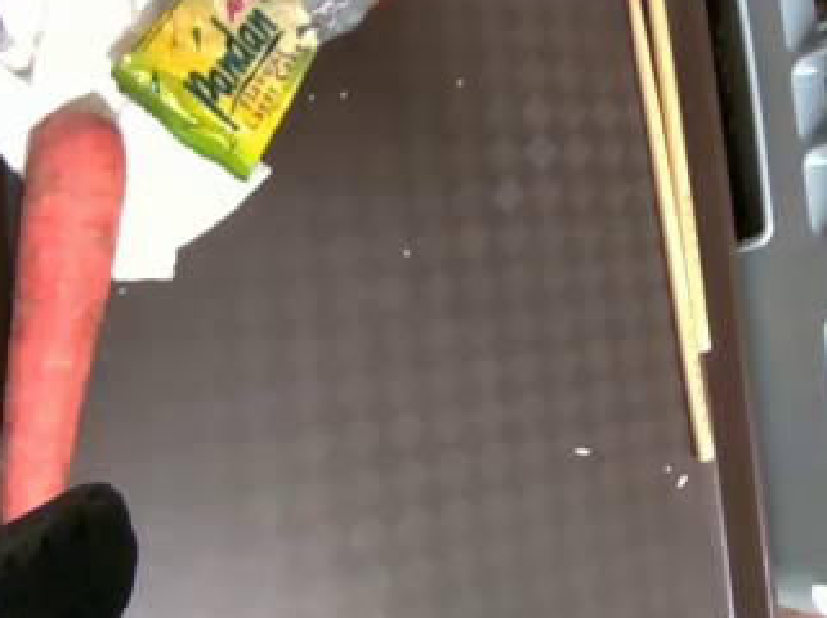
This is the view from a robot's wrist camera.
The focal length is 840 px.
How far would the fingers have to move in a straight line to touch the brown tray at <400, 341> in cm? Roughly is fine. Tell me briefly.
approx 23 cm
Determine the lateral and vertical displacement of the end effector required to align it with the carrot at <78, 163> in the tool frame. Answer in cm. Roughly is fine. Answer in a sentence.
To center the carrot at <78, 163> on the tool axis, the gripper moves 14 cm to the left and 2 cm down.
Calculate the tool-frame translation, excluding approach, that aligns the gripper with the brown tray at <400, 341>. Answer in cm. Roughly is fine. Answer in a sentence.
It's 5 cm to the left and 11 cm down.
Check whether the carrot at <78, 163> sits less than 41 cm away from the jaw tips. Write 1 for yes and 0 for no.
1
